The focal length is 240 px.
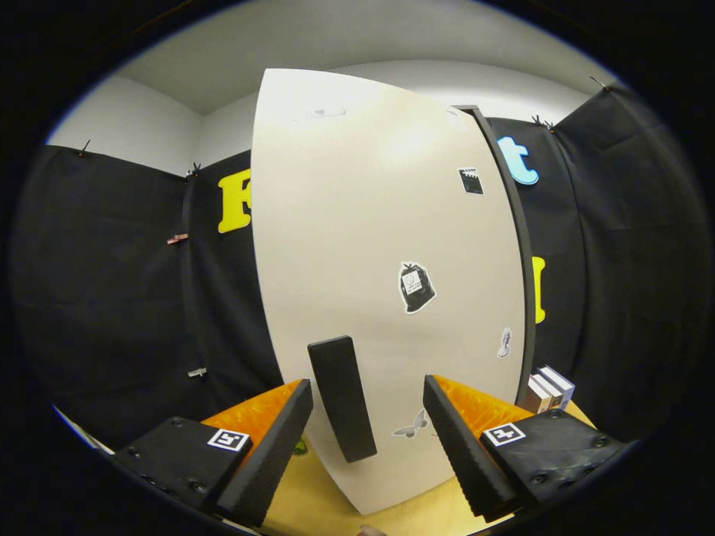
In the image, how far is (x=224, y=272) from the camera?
0.837m

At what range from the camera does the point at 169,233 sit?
81.0 centimetres

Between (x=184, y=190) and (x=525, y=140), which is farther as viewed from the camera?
(x=184, y=190)

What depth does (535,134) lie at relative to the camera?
0.695m

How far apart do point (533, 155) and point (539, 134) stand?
19.2 cm

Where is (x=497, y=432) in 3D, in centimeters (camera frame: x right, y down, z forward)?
(5.3, 7.1, 6.0)

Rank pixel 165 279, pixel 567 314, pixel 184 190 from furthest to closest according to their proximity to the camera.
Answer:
pixel 184 190 → pixel 165 279 → pixel 567 314

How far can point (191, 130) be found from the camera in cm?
93.3

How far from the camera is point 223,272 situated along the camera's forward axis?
0.838m

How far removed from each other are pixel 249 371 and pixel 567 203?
1.478 metres

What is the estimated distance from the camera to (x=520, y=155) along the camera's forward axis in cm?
70.9

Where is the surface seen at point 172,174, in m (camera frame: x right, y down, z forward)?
(-0.862, -0.508, 0.805)

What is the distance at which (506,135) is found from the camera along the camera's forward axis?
723mm

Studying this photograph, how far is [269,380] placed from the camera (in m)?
0.795

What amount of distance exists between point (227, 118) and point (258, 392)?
154.3 cm

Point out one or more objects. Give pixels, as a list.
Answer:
- little dark square [471,181]
- black cloth wall [106,298]
- black door handle [342,398]
- pale shoe cabinet door [360,246]

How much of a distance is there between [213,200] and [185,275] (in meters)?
0.375
